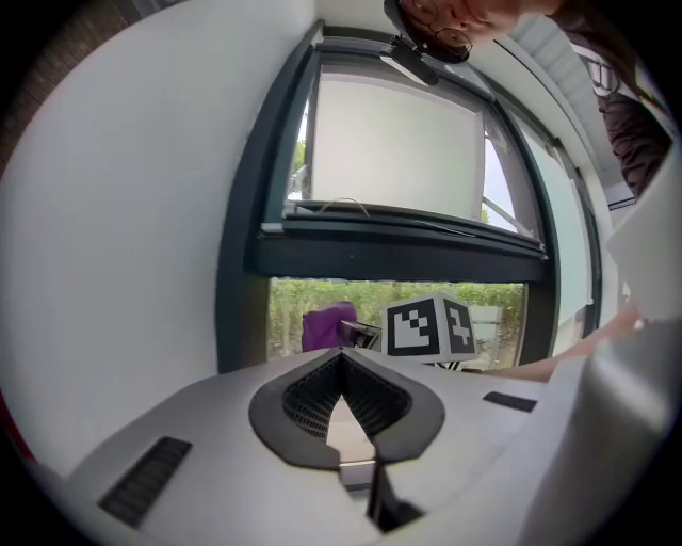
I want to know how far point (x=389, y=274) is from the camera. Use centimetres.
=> The depth is 26.5 cm.
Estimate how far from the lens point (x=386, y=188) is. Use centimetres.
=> 56.9 cm or so.
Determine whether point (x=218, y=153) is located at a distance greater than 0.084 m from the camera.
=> Yes
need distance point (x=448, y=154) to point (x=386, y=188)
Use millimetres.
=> Roughly 344 mm.
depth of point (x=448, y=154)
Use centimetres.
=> Roughly 52.5 cm.
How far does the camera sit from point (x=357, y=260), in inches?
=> Roughly 10.2 in from the viewpoint.
